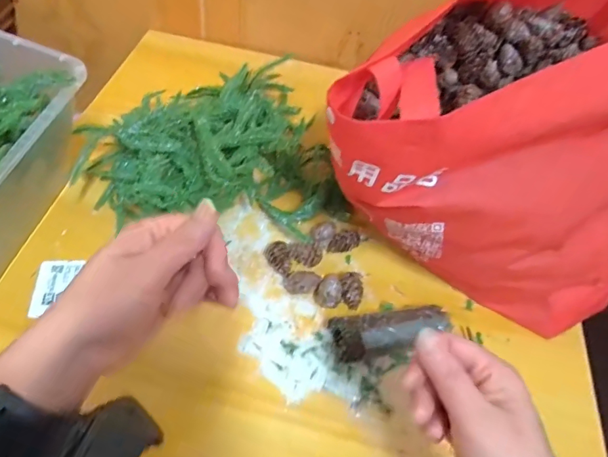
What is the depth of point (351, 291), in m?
0.408
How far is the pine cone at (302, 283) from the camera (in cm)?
42.3
